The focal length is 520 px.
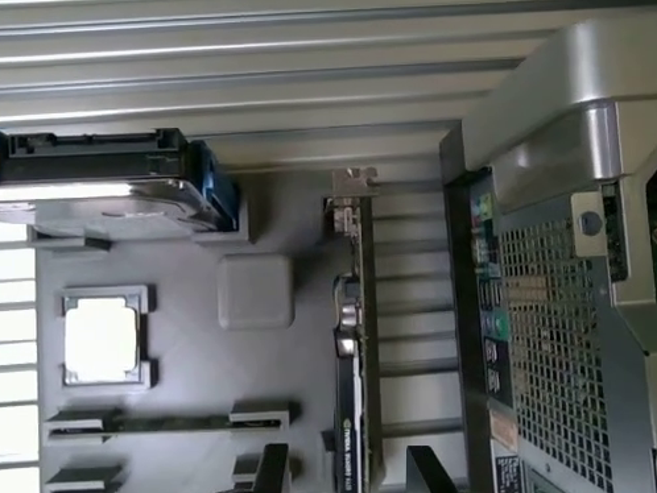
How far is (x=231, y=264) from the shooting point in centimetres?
19.6

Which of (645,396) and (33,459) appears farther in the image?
(33,459)

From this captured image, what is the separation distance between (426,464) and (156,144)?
0.457 feet

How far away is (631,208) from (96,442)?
0.29 metres

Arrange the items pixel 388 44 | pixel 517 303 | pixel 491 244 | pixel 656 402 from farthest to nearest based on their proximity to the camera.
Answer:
pixel 388 44
pixel 491 244
pixel 517 303
pixel 656 402

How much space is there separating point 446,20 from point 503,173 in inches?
5.47

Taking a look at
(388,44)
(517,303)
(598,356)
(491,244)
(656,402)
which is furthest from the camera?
(388,44)

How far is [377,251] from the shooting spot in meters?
0.35

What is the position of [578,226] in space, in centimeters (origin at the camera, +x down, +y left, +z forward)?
(-0.7, -9.2, 19.5)

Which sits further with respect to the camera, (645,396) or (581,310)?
(581,310)

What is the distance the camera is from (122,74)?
34.4 centimetres

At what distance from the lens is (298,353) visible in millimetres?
333

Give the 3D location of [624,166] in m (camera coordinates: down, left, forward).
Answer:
(-0.028, -0.104, 0.186)

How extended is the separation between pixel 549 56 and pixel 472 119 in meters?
0.08

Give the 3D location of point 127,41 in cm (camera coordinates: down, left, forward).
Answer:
(-13.8, 13.6, 34.6)

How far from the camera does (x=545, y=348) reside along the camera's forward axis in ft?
0.82

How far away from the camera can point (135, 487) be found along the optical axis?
0.32 metres

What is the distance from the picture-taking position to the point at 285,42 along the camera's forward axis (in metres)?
0.35

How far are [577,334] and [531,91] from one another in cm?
10.2

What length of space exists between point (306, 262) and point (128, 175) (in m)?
0.17

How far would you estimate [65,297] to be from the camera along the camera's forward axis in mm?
314

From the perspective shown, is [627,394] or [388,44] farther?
[388,44]

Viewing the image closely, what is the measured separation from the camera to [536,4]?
366mm
